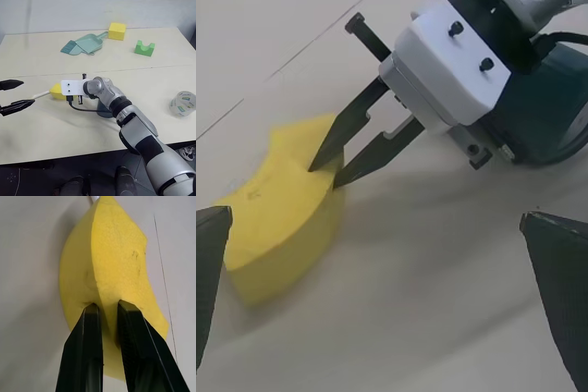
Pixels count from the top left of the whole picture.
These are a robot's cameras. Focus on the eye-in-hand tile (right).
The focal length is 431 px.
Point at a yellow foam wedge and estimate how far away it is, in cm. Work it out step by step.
Pixel: (277, 211)
Edges: (249, 179), (330, 241)
Size in the image = √((330 - 249)² + (241 - 179)²) = 102 px
Actual size ≈ 6.5 cm
Distance from the camera = focal length × actual size / size in the image = 431 × 6.5 / 102 = 27.5 cm
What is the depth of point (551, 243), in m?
0.090
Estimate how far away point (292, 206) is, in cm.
25.2
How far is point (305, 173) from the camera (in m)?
0.268
